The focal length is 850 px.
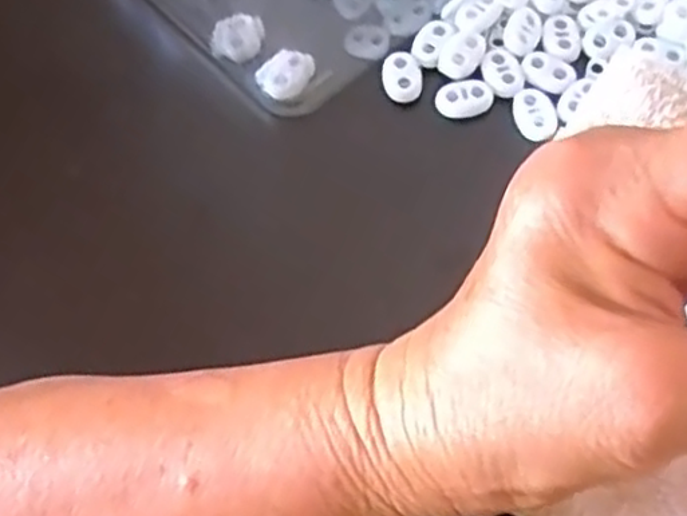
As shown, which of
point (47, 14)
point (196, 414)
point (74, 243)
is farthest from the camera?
point (74, 243)

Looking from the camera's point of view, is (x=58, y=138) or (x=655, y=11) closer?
(x=655, y=11)

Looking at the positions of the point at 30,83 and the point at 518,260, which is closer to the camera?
the point at 518,260

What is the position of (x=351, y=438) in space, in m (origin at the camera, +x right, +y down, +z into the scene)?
(0.002, 0.044, 0.207)

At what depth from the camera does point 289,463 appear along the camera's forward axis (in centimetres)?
21.1

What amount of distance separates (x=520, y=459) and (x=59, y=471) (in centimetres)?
12.1

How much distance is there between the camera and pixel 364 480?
0.682 ft

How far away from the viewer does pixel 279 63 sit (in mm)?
345

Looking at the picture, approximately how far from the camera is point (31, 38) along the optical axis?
1.566 feet

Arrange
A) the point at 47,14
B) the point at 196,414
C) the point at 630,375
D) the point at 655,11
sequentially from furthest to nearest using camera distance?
the point at 47,14, the point at 655,11, the point at 196,414, the point at 630,375

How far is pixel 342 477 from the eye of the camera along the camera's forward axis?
208 millimetres

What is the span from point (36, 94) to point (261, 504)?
0.350 meters

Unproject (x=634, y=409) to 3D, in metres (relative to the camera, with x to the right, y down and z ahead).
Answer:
(0.057, 0.030, 0.165)

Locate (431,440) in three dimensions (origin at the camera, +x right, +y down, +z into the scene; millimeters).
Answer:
(20, 42, 195)

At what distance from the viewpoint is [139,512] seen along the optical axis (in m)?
0.220

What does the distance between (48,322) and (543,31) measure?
0.351 metres

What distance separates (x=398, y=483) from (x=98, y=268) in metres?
0.379

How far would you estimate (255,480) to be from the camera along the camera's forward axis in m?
0.213

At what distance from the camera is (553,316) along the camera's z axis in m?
0.174

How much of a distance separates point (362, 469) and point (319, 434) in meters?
0.013

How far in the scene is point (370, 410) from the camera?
0.683 feet

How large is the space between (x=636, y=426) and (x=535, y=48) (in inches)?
8.43

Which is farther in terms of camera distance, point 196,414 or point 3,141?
point 3,141
